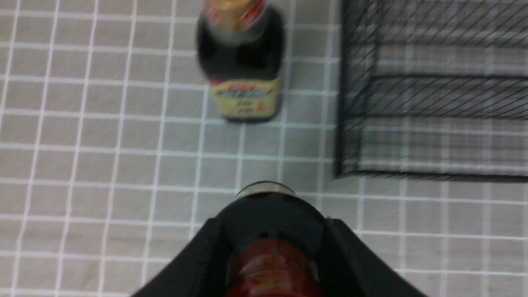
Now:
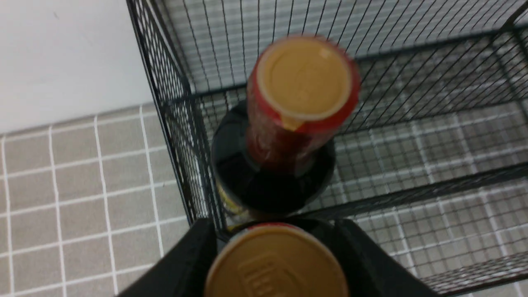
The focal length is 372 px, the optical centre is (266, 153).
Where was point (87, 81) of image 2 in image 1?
out of view
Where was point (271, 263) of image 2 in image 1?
moved
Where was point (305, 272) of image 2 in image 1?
moved
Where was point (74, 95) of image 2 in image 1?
out of view
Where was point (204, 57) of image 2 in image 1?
out of view
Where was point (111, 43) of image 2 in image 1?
out of view
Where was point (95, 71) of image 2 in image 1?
out of view
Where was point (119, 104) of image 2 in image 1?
out of view
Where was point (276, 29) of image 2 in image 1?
out of view
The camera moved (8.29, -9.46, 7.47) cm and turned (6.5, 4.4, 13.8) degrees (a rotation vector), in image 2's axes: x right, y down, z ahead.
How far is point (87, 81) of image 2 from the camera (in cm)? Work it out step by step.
In image 1: out of view, so can't triangulate
Estimated depth ~ 35.1 cm
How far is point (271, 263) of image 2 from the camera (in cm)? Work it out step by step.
In image 1: it moved, so can't triangulate
Estimated depth ~ 9.0 cm
